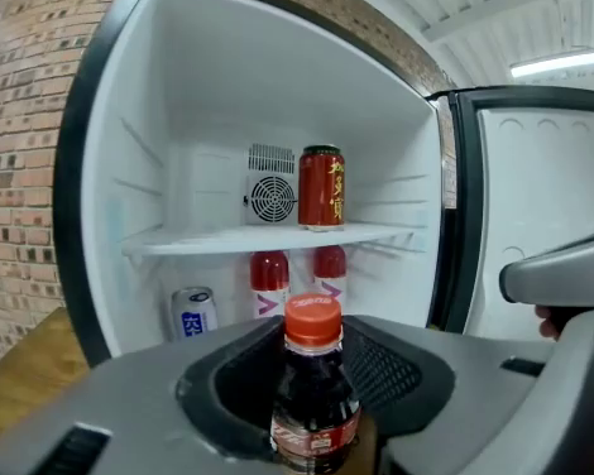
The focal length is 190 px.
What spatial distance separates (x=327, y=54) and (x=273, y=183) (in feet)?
0.709

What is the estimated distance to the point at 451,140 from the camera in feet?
0.749

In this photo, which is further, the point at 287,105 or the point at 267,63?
the point at 287,105

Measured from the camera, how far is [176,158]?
0.248 meters

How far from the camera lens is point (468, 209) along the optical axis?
0.662 feet

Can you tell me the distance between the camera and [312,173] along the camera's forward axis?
23.7 centimetres

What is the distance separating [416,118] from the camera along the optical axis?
0.236 meters

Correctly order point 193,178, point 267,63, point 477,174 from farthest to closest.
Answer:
point 193,178 > point 477,174 > point 267,63

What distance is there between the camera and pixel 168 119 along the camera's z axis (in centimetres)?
20.1

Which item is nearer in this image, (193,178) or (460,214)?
(460,214)

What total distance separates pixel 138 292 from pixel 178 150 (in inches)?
8.57

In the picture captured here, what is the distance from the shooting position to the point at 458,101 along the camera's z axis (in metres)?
0.180

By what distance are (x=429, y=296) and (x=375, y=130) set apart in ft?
0.999

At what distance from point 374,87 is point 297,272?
340 mm

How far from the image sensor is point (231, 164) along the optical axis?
296 mm

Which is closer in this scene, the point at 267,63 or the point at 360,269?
the point at 267,63

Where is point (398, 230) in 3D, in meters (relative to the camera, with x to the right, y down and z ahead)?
(0.159, -0.009, 0.276)

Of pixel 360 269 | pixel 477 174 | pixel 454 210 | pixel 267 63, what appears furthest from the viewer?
pixel 360 269

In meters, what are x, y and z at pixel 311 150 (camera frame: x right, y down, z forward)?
(0.019, -0.114, 0.234)

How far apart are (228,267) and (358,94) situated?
0.332 meters

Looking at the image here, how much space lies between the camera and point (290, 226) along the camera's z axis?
322 mm

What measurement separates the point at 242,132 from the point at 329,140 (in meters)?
0.178

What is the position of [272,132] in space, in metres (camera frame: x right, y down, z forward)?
(-0.046, -0.191, 0.313)
